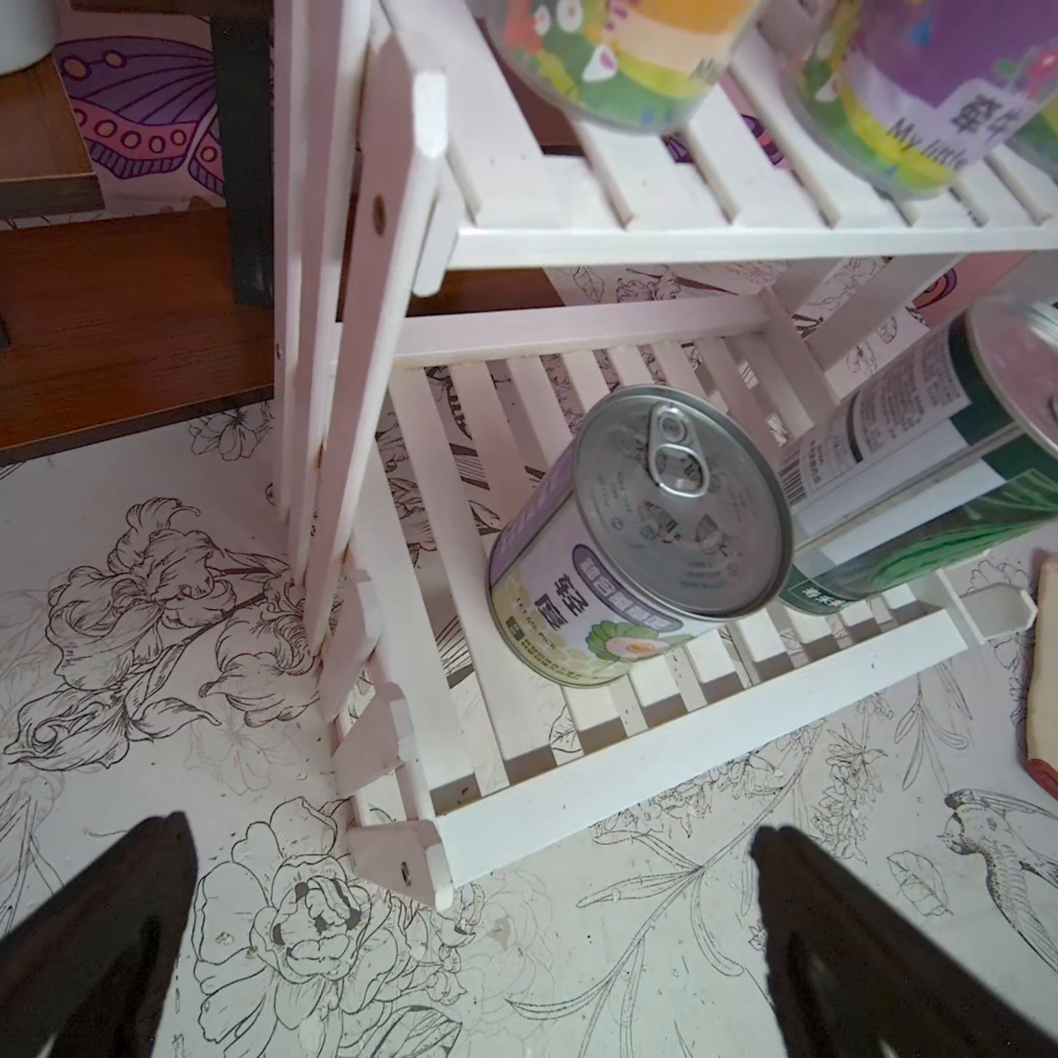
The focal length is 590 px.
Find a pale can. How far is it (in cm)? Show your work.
Location: (638, 553)
Endpoints: (578, 431), (681, 643)
Span in the image = √((681 - 578)² + (643 - 431)²) = 236 px
Actual span ≈ 6.6 cm
Distance = focal length × actual span / span in the image = 590 × 6.6 / 236 = 16.5 cm
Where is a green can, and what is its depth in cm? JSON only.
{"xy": [997, 431], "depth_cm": 18.3}
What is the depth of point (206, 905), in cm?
27.6
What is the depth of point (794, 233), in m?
0.14
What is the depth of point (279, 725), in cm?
31.5
